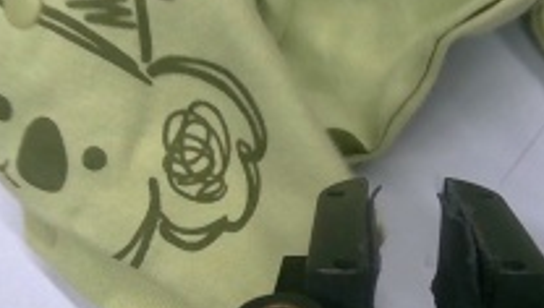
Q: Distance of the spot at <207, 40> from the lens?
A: ~0.112 meters
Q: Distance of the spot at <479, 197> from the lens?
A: ~0.094 meters
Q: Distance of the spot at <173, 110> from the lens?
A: ~0.118 meters
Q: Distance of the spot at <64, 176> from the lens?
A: ~0.123 meters
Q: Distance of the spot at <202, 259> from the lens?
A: ~0.117 meters
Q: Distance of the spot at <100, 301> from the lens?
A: ~0.149 meters
